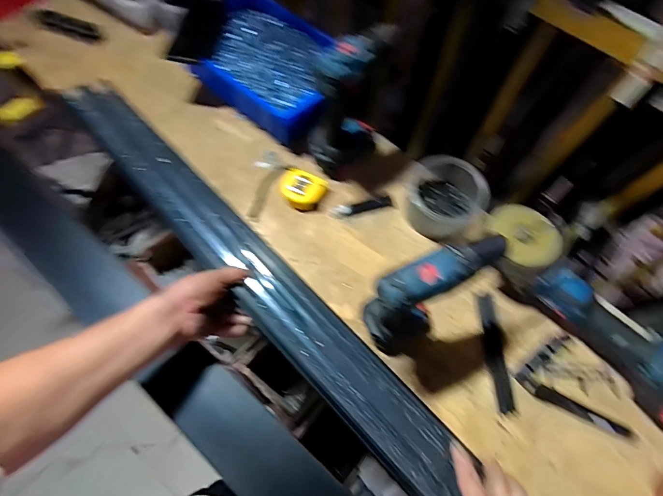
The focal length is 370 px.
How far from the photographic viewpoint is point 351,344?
52.7 centimetres

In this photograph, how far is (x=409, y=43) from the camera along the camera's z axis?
946 mm

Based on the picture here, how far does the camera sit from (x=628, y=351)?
0.494 meters

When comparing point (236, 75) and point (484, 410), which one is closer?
point (484, 410)

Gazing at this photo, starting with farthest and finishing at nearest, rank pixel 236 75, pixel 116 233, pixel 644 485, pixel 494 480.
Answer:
pixel 116 233, pixel 236 75, pixel 644 485, pixel 494 480

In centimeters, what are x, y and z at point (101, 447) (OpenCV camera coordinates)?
(-80.8, 69.9, 130.3)

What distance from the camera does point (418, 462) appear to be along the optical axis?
1.479 feet

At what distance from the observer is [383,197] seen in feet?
2.093

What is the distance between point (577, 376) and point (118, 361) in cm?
60.1

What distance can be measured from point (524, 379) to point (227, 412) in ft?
1.406

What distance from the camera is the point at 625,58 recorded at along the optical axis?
19.89 inches

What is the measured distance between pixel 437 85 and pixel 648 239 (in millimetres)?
1003

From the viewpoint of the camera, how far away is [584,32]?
512 mm

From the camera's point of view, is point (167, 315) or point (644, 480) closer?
point (167, 315)

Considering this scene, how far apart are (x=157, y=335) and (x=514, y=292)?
1.715 ft

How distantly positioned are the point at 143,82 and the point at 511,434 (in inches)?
33.44

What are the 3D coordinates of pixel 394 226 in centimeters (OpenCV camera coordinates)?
(10.4, -3.7, 61.6)

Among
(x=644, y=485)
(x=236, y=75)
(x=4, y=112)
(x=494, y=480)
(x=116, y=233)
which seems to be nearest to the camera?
(x=494, y=480)

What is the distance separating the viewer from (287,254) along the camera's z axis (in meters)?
0.605

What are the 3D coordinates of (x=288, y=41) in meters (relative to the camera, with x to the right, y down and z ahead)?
(-0.083, -0.398, 0.715)

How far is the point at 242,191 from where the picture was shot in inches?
25.53

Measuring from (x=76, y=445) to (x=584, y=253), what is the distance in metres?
1.916

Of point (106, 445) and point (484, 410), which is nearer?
point (484, 410)
